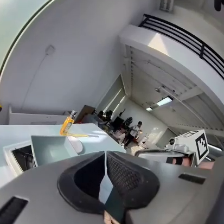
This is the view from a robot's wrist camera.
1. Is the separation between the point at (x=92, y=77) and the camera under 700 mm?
Nope.
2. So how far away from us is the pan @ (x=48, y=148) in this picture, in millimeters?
244 mm.
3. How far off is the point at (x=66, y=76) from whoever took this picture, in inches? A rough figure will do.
41 in.
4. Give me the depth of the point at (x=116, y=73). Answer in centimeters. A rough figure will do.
238 cm.
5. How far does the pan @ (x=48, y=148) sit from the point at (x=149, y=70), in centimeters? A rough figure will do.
274 cm.
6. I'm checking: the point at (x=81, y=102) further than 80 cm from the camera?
Yep.
